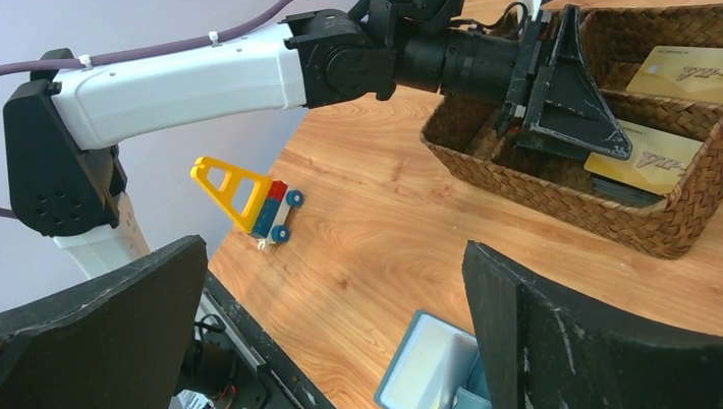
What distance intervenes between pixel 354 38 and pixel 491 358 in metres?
0.271

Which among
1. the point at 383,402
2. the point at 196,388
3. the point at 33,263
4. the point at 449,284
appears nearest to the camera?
the point at 383,402

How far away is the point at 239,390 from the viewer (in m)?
0.575

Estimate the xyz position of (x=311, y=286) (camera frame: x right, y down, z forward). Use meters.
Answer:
(-0.069, 0.112, 0.599)

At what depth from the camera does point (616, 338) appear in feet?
0.216

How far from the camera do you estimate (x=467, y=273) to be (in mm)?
143

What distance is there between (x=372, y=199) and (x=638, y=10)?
361mm

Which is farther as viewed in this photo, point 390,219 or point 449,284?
point 390,219

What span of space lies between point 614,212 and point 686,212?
0.045 m

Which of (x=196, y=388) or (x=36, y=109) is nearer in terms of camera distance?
(x=36, y=109)

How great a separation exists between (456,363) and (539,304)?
0.341 metres

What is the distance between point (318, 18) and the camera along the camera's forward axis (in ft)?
1.174

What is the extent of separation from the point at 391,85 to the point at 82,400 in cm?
32.0

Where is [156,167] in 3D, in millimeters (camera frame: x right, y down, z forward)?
(-366, -66, 767)

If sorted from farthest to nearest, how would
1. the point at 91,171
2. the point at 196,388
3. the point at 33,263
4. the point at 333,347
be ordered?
1. the point at 33,263
2. the point at 196,388
3. the point at 333,347
4. the point at 91,171

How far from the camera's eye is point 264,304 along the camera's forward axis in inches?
25.39

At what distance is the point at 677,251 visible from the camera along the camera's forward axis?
1.110ft

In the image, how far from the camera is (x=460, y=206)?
0.508 m

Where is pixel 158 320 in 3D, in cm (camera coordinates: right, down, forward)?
(-5.3, 3.0, 11.2)

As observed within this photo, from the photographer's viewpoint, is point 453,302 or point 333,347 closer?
point 453,302

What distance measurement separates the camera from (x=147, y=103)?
1.049 ft

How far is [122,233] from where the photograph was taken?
39.2 cm

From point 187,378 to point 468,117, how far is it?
47.2cm
